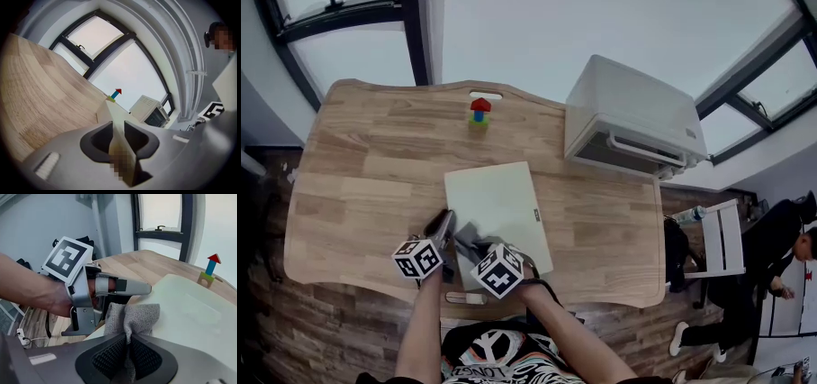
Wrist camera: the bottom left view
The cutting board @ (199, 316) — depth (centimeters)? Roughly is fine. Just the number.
9

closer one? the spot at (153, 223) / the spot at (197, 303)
spot at (197, 303)

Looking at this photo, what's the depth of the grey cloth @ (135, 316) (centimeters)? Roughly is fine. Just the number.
10

